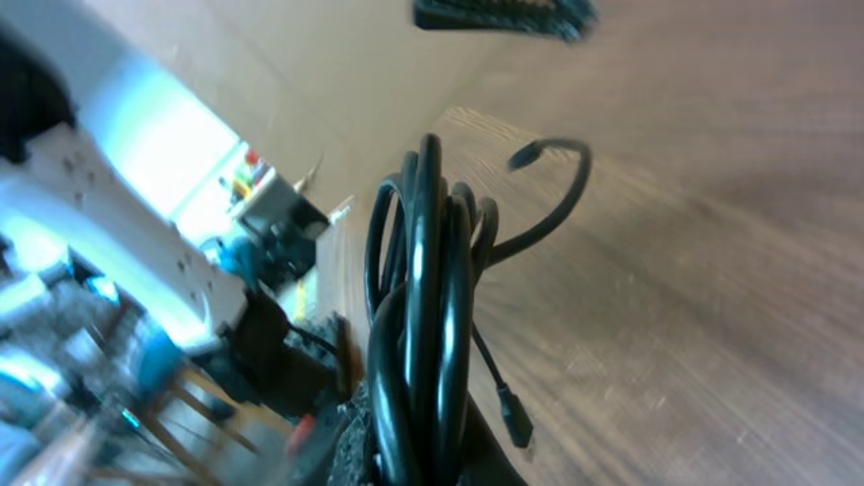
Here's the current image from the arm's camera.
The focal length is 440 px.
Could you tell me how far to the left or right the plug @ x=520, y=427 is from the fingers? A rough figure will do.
right 6 cm
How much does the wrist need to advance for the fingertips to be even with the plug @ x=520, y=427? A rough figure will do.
15 cm
